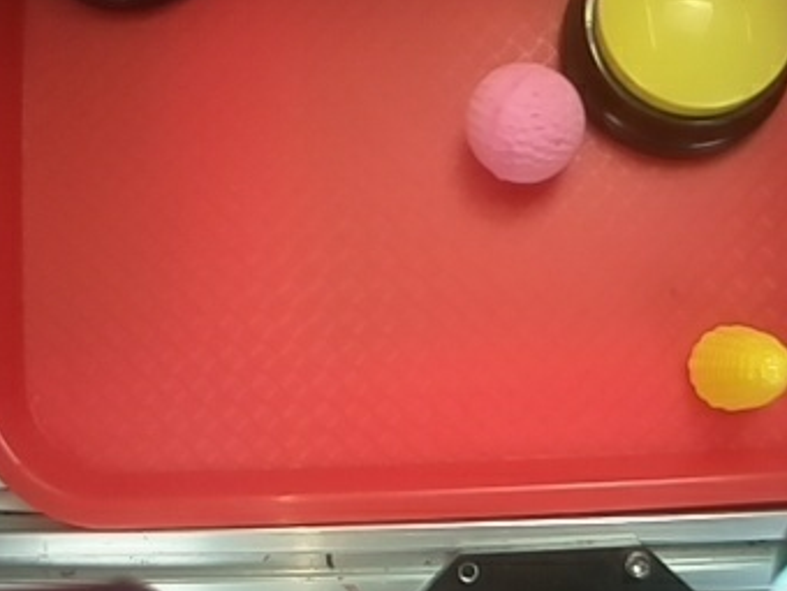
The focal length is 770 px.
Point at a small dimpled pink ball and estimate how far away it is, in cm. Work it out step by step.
Pixel: (526, 123)
Endpoints: (525, 63), (525, 184)
Apparent size = 184 - 63 = 121 px
Physical size ≈ 4.2 cm
Distance from the camera = focal length · physical size / apparent size = 770 · 4.2 / 121 = 26.7 cm
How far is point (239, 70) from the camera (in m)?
0.287
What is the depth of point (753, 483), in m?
0.277
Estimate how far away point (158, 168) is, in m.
0.284
